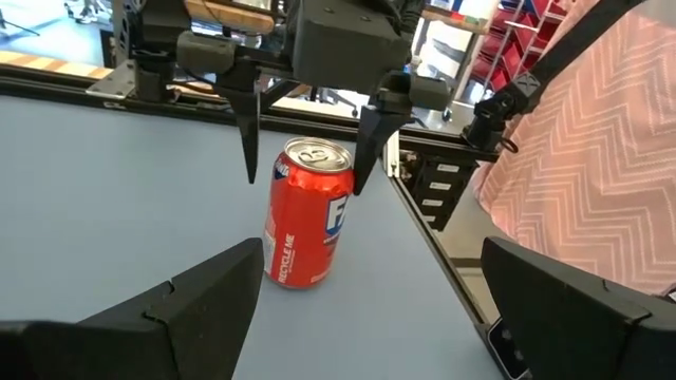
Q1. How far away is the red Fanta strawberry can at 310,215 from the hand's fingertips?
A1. approx. 6.1 inches

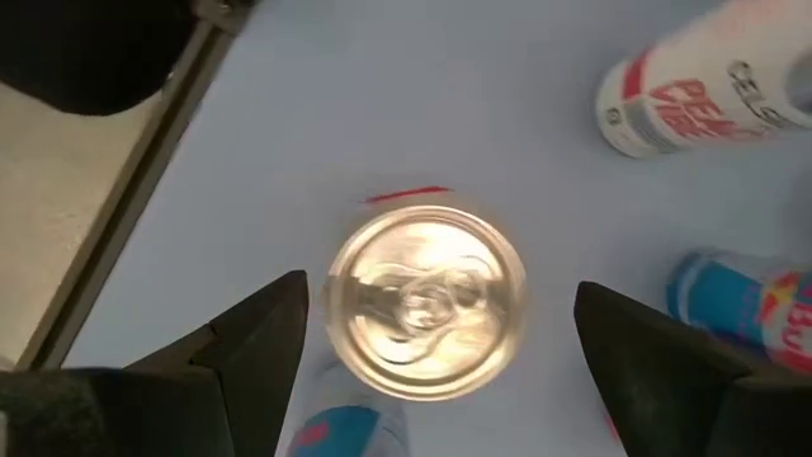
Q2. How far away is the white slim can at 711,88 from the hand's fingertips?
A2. approx. 5.4 inches

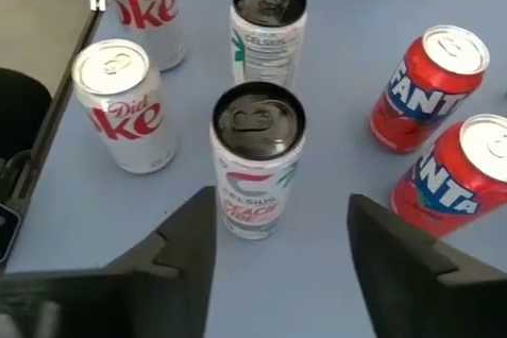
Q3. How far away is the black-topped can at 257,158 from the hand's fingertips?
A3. approx. 3.2 inches

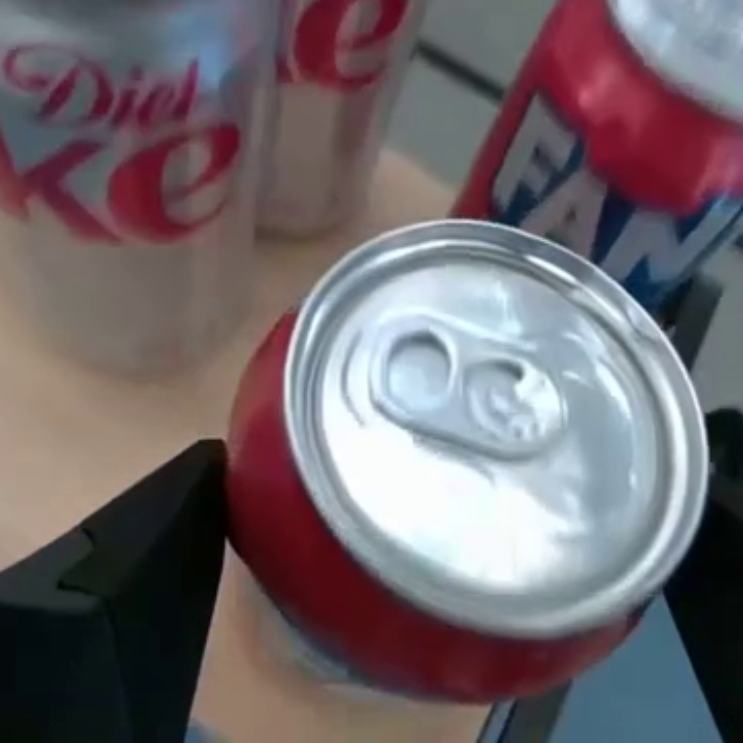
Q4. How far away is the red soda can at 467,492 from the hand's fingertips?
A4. approx. 1.3 inches

